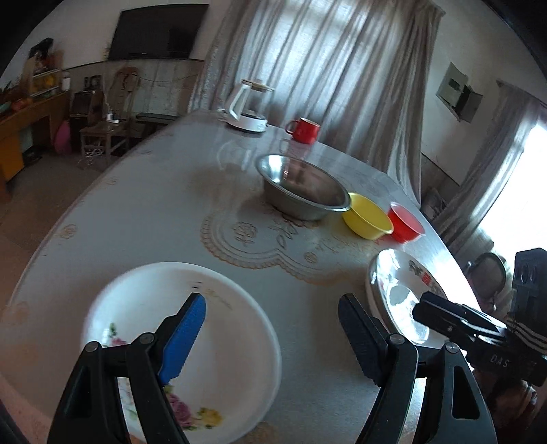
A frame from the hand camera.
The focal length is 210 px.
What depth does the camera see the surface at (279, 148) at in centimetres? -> 57.3 cm
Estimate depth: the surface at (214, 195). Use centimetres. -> 30.9 cm
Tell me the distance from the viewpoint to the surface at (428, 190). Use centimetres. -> 219.8 cm
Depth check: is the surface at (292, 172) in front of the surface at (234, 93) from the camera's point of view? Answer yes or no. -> yes
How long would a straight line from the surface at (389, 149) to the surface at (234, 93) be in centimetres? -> 161.0 cm
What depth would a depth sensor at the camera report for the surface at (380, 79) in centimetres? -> 126.3 cm
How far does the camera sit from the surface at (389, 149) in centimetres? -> 153.7 cm
